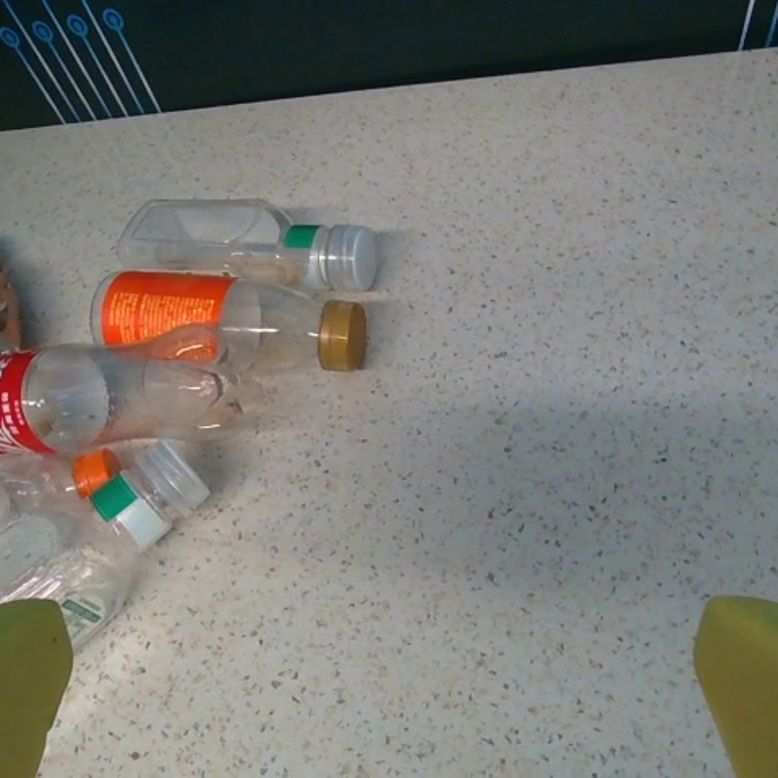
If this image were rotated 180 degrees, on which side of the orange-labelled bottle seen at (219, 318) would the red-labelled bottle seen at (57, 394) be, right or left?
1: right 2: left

1

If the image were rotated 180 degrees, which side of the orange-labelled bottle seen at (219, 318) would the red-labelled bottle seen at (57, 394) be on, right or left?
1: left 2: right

2

